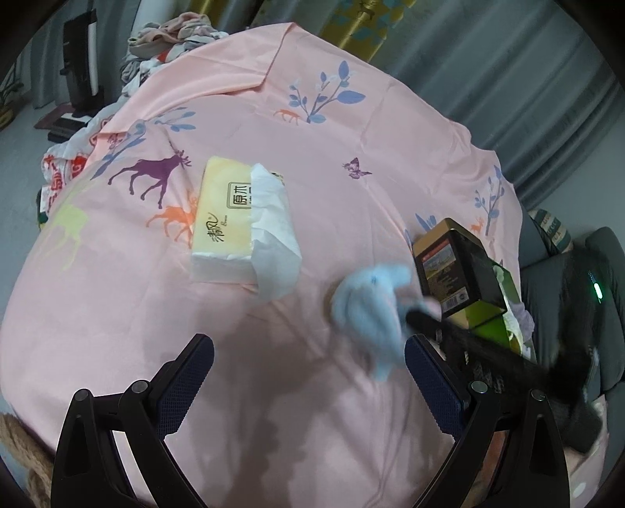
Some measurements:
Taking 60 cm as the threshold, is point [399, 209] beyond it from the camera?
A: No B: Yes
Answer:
A: No
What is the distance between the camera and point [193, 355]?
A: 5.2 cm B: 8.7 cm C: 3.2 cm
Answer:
B: 8.7 cm
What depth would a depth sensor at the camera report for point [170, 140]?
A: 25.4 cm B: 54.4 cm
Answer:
A: 25.4 cm
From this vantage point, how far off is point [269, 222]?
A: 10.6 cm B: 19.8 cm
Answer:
B: 19.8 cm
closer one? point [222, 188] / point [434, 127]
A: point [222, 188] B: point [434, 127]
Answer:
A: point [222, 188]
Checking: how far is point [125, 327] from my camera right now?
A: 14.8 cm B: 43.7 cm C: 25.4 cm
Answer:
A: 14.8 cm
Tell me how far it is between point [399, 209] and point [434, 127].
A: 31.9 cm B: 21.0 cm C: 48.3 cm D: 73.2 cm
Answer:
A: 31.9 cm
